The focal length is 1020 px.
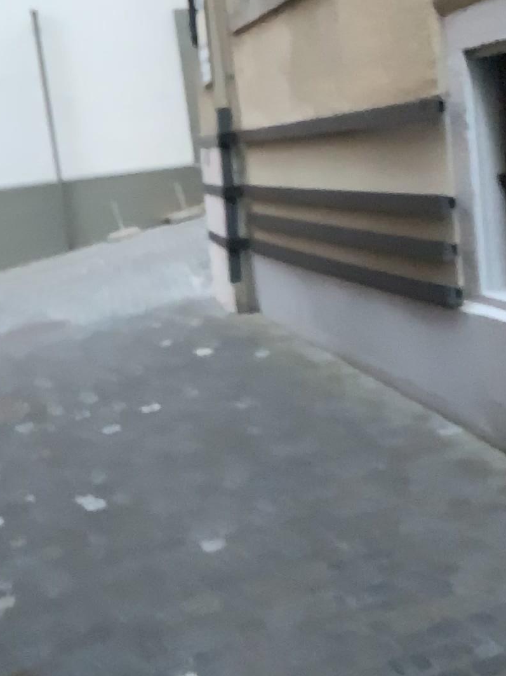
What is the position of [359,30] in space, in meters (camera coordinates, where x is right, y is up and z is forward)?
(0.48, 1.37, 4.55)

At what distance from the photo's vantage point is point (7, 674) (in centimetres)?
285

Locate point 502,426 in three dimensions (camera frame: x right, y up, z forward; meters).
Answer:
(0.93, -0.33, 3.83)

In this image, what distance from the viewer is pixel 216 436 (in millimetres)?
4619

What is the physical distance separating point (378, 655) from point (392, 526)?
0.79 meters

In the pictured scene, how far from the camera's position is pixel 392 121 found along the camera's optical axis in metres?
4.47

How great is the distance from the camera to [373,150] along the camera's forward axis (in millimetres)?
4739

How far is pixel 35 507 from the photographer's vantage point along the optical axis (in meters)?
4.13

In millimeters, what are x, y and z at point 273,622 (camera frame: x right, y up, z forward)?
(59, -796, 2884)

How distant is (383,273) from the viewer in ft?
15.8

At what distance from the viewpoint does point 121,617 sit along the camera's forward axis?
3066 millimetres

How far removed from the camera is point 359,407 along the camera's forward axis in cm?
467

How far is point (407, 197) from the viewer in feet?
14.4
